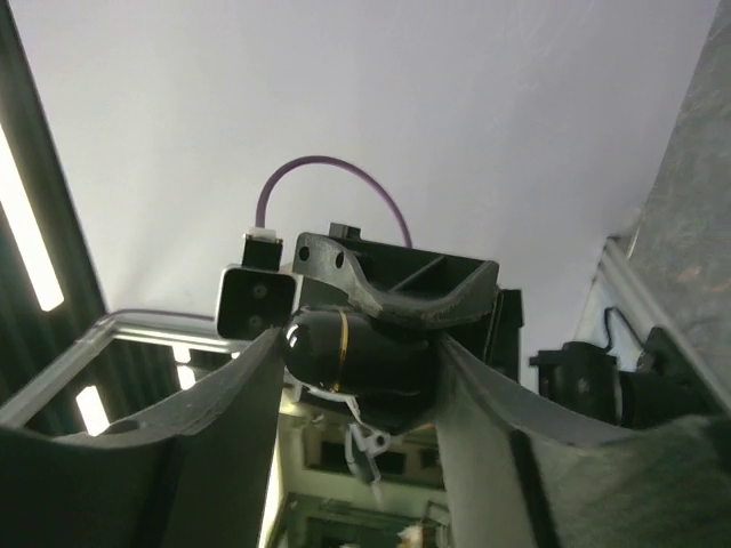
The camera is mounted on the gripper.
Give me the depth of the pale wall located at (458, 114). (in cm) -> roughly 63.2 cm
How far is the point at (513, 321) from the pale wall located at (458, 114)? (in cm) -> roughly 39.9 cm
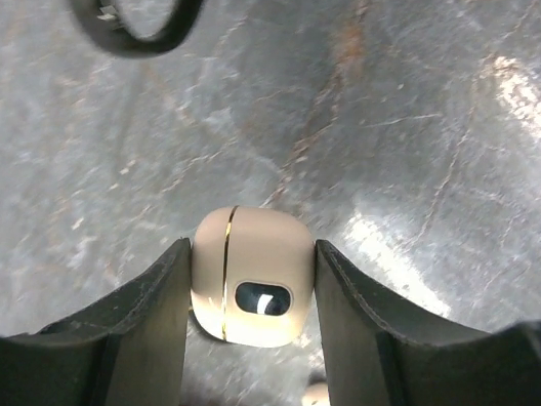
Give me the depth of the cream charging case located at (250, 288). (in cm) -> roughly 13.5 cm
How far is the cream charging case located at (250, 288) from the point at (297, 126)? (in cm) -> roughly 7.8 cm
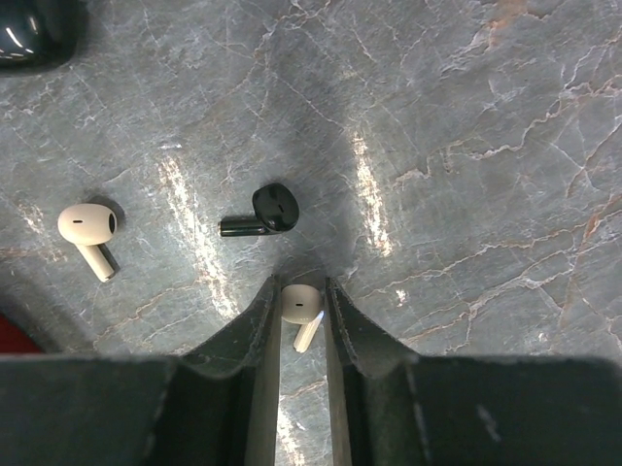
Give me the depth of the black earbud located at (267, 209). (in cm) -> roughly 13.0 cm
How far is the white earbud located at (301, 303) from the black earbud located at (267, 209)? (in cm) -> roughly 4.1 cm
